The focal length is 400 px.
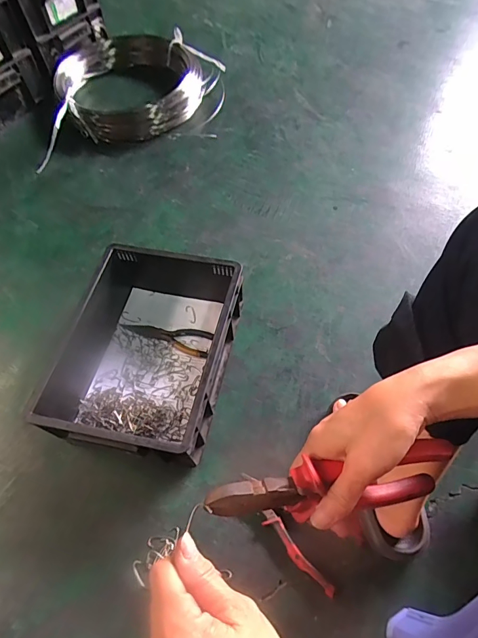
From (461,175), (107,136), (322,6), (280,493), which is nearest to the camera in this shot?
(280,493)

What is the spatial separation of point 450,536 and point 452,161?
85.5cm

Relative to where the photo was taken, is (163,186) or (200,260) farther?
(163,186)

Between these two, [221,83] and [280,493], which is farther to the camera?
[221,83]

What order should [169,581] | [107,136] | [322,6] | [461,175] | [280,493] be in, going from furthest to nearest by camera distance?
[322,6] → [107,136] → [461,175] → [280,493] → [169,581]

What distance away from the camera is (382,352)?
0.453m

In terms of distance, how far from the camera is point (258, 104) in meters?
1.169

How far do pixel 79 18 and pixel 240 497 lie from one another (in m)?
1.398

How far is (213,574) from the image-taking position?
0.227 meters

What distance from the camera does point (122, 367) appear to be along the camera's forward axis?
0.724 meters

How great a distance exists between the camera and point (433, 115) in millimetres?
1100

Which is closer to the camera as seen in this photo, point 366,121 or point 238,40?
point 366,121

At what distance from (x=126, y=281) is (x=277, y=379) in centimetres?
35.3

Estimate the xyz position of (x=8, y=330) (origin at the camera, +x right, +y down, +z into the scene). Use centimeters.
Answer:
(-44.4, 2.6, 79.2)

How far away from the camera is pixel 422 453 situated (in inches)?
11.01

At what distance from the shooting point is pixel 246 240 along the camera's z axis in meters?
0.876

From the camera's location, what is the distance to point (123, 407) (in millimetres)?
659

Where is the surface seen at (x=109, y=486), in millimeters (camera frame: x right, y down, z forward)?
(-205, 268, 619)

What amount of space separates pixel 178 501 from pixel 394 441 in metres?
0.449

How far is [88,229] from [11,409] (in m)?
0.413

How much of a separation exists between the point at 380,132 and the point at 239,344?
709 mm

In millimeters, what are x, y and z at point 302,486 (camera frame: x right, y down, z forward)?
(44, 114, 259)

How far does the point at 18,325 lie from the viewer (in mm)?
800
